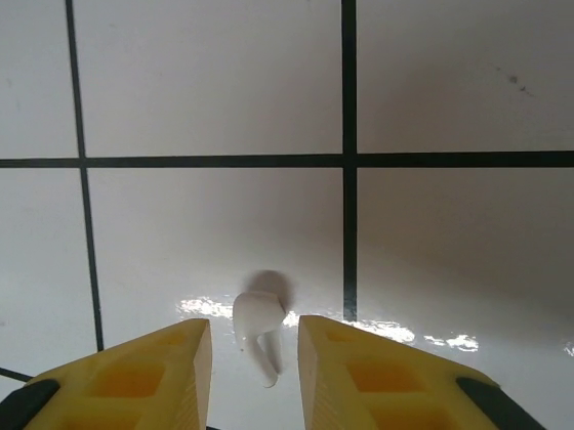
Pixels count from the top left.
How far forward, along the gripper's axis, is the white earbud at 256,321 from the tips of the jaws? -> 3.0 cm
pointing line of jaws within 1.1 cm of the white earbud at 256,321 -> No
